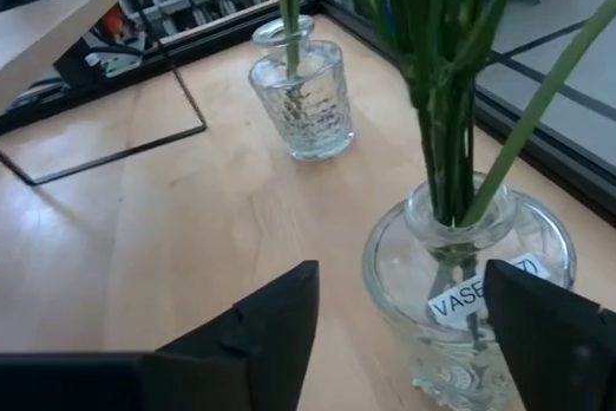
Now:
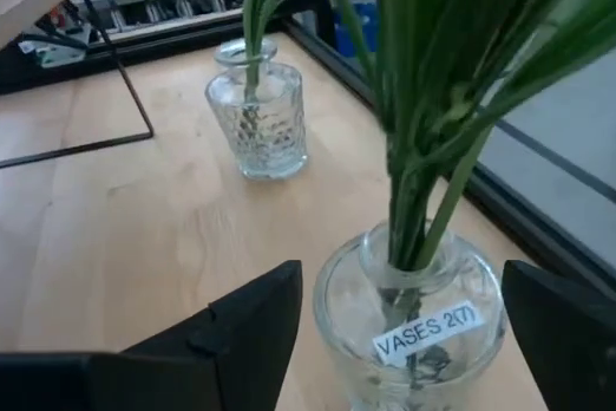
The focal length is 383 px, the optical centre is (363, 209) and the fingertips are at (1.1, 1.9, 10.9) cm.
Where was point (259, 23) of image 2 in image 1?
out of view
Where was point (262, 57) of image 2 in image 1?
[301, 33]
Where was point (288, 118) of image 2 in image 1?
[331, 95]
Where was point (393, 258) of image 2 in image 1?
[438, 210]
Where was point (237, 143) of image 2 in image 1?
[284, 125]
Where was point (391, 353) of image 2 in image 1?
[448, 314]
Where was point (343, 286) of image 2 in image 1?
[392, 250]
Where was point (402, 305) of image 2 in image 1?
[456, 262]
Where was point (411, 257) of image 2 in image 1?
[460, 212]
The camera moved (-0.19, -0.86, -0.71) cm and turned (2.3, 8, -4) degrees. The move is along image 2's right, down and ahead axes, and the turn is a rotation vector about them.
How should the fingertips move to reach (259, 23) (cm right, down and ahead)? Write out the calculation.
Match in image 1: out of view, so can't triangulate
Estimated depth ≈ 26.4 cm
Right of the camera ≈ -7.3 cm
Down from the camera ≈ -12.9 cm
Offset = (right, down, depth) - fingertips = (-7.3, -12.9, 26.4) - (1.1, 1.9, 10.9) = (-8.4, -14.8, 15.5) cm
Between the fingers? no
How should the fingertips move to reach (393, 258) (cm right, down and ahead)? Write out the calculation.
Match in image 1: (438, 210)
Lens distortion: small
Corrected for the turn = (438, 210) rotated by (-2.3, -8, 4) degrees = (383, 229)
Shift in y = 229 - 258 = -29 px
Pixels from centre = 229 - 209 = 20 px
Depth = (focal length × move down - pixels from centre × move ahead) / shift = (383 × (-0.86) - 20 × (-0.71)) / (-29) = (-329.38 - (-14.2)) / (-29) = -315.18 / (-29) = 10.9 cm
Right of the camera = (x - centre x) × depth / focal length = (393 - 363) × 10.9 / 383 = 0.9 cm
Down from the camera = (y - centre y) × depth / focal length = (258 - 209) × 10.9 / 383 = 1.4 cm
Offset = (right, down, depth) - fingertips = (0.9, 1.4, 10.9) - (1.1, 1.9, 10.9) = (-0.2, -0.5, 0.0) cm
Between the fingers? yes
